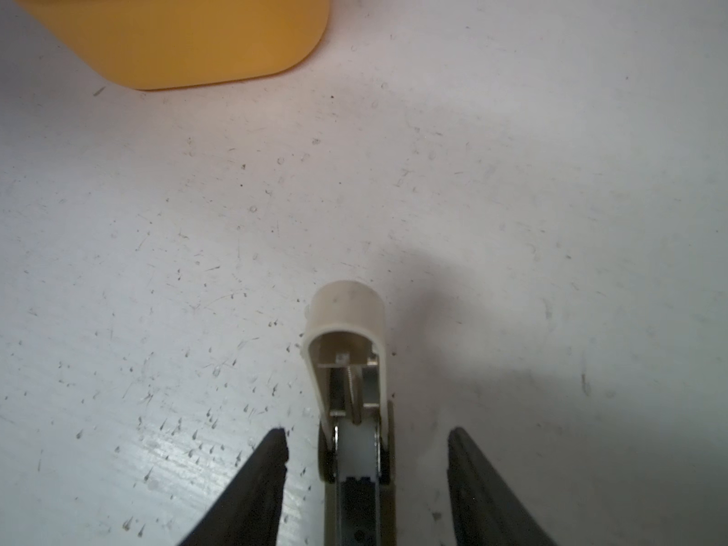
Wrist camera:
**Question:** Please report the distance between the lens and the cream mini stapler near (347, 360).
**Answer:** 8.1 cm

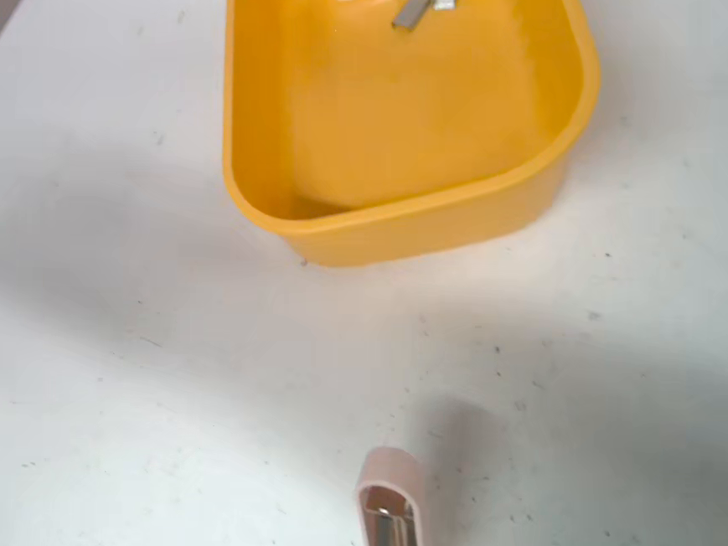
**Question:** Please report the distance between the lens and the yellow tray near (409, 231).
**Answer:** 26.5 cm

